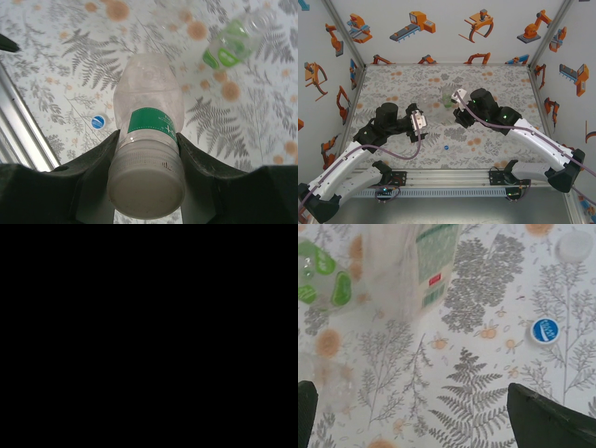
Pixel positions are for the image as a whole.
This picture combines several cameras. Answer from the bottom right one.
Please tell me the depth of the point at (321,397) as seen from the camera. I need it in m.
approximately 0.396 m
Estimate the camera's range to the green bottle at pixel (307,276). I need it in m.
approximately 0.328 m
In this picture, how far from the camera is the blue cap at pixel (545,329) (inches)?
approximately 13.1 in
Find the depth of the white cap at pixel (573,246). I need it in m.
approximately 0.360 m
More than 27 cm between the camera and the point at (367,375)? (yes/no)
yes
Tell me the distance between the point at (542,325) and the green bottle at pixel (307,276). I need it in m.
approximately 0.256 m
